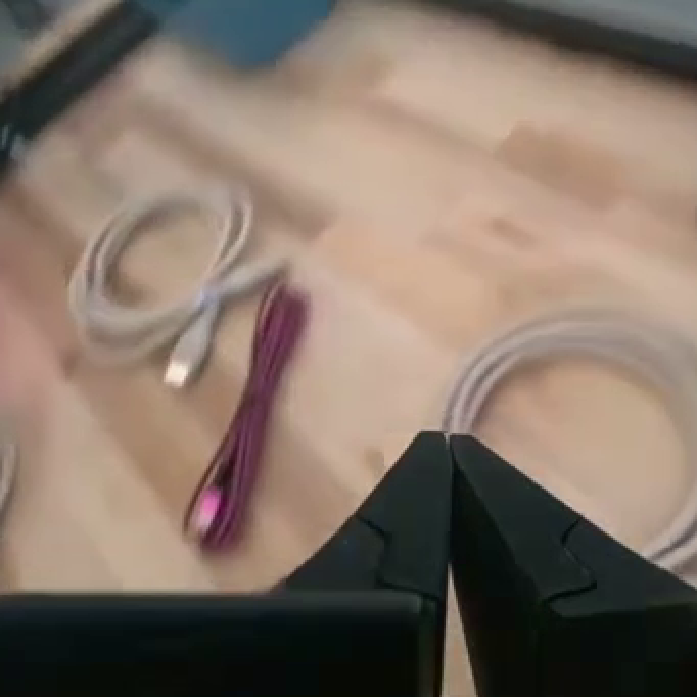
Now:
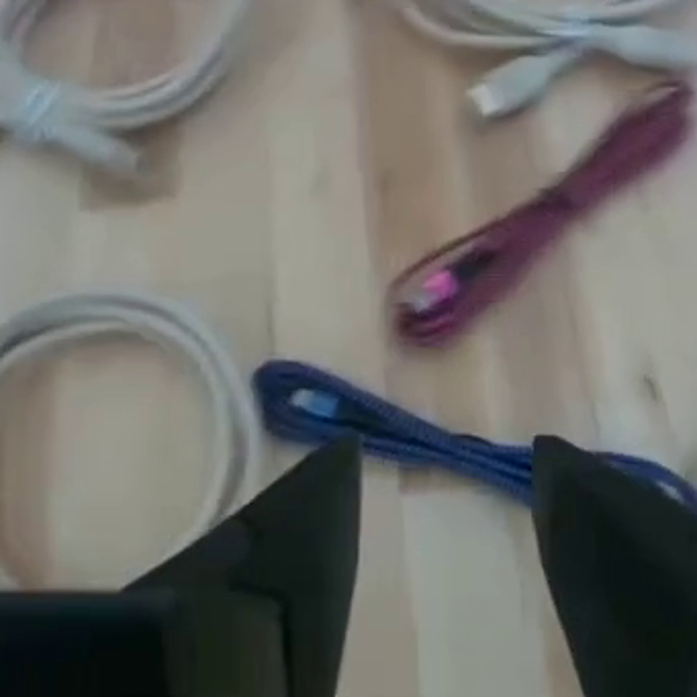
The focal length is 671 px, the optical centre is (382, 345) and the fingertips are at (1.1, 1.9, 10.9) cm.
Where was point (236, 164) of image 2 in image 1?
[50, 529]
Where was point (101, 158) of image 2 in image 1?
out of view
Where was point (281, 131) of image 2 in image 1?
[68, 488]
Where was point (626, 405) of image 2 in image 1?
[369, 479]
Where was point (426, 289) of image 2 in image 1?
[205, 509]
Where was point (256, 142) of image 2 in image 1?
[56, 506]
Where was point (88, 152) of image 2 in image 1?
out of view
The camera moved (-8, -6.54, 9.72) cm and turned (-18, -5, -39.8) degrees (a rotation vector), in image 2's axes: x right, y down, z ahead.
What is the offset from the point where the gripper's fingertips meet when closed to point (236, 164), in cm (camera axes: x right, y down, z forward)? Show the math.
Same point in image 1: (50, 529)
Lens distortion: small
Without the rotation = (50, 529) rotated by (18, 5, 39.8) degrees = (142, 99)
Shift in x = 142 - 236 = -94 px
Pixels from centre = 142 - 382 = -240 px
Depth = (focal length · move right - pixels from centre · move ahead) / shift = (671 · (-8) - (-240) · 9.72) / (-94) = (-5368 - (-2332.8)) / (-94) = -3035.2 / (-94) = 32.3 cm
Right of the camera = (x - centre x) · depth / focal length = (236 - 382) · 32.3 / 671 = -7.0 cm
Down from the camera = (y - centre y) · depth / focal length = (164 - 345) · 32.3 / 671 = -8.7 cm
Offset = (right, down, depth) - fingertips = (-7.0, -8.7, 32.3) - (1.1, 1.9, 10.9) = (-8.1, -10.6, 21.4) cm
Would closing now pinch that exact spot? no
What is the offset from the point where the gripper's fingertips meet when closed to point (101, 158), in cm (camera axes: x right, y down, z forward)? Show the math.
Same point in image 1: out of view, so can't triangulate
Estimated depth ≈ 30.4 cm
Right of the camera = (x - centre x) · depth / focal length = (101 - 382) · 30.4 / 671 = -12.7 cm
Down from the camera = (y - centre y) · depth / focal length = (158 - 345) · 30.4 / 671 = -8.5 cm
Offset = (right, down, depth) - fingertips = (-12.7, -8.5, 30.4) - (1.1, 1.9, 10.9) = (-13.8, -10.4, 19.5) cm
Would closing now pinch that exact spot? no
